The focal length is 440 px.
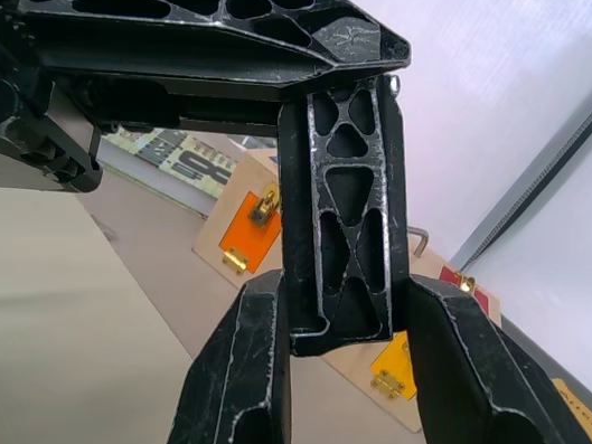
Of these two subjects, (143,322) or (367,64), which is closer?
(367,64)

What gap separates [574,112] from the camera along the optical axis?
716mm

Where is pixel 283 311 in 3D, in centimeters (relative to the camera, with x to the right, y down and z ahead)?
(-0.2, 1.7, 8.2)

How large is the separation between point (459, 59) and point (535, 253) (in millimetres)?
360

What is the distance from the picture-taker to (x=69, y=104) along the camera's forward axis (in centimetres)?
9.4

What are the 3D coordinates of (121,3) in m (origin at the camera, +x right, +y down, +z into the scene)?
(-0.031, -0.039, 0.081)

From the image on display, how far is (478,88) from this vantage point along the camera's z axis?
2.517 feet

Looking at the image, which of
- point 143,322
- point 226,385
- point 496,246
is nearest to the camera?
point 226,385

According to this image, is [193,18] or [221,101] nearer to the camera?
[193,18]

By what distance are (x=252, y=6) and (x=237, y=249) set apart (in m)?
0.39

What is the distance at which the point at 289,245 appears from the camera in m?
0.10

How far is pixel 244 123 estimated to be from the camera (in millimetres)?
116

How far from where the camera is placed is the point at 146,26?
0.258ft

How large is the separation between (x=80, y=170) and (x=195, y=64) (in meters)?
0.04

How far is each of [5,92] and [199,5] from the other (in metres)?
0.04

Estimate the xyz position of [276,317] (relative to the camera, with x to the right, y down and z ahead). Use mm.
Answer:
(-3, 16, 74)

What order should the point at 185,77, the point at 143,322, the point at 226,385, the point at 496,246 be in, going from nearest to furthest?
the point at 226,385
the point at 185,77
the point at 143,322
the point at 496,246

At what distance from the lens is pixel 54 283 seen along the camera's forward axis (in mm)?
347

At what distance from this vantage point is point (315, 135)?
10.0 centimetres

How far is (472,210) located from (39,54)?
774 mm

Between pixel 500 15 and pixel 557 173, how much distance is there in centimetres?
28.6

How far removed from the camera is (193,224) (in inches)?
21.06

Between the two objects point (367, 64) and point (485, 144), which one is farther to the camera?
point (485, 144)
